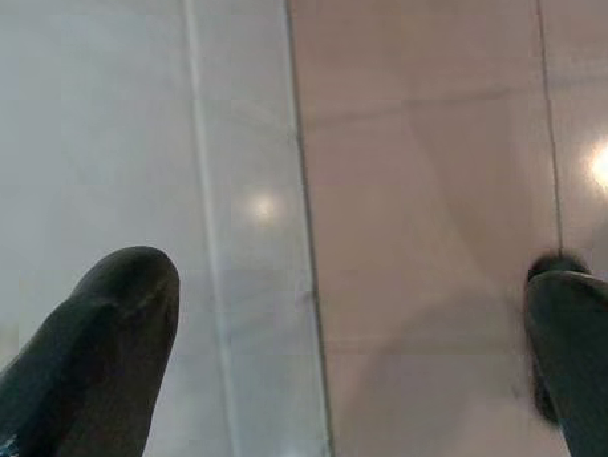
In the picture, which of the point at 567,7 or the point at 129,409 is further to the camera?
the point at 567,7

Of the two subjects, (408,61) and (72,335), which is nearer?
(72,335)

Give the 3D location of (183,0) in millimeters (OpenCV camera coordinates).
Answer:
(-91, -173, 420)

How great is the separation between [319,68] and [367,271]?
0.254 meters

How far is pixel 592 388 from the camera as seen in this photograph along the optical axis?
78mm

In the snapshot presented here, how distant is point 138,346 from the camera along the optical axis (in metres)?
0.080

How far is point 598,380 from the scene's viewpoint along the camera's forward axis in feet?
0.252

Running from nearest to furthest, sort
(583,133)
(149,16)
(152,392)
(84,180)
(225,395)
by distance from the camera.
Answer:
1. (152,392)
2. (84,180)
3. (149,16)
4. (225,395)
5. (583,133)

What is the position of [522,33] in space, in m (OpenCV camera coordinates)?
(0.242, -0.216, 0.599)

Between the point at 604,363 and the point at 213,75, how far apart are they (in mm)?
425

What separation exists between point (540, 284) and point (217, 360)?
37.1 centimetres

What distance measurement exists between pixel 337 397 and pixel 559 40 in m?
0.490

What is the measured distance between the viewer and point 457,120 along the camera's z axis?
2.037ft

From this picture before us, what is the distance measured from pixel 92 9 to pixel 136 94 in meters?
0.054

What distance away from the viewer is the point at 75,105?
0.962ft

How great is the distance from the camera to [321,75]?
0.666 m

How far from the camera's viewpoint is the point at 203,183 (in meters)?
0.427

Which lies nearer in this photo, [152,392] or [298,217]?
[152,392]

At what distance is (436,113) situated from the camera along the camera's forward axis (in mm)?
627

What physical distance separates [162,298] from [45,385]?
33 millimetres

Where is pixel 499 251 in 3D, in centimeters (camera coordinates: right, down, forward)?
(22.4, 2.7, 61.3)

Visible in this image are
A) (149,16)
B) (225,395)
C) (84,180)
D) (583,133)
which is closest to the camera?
(84,180)

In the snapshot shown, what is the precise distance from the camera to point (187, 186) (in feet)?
1.328
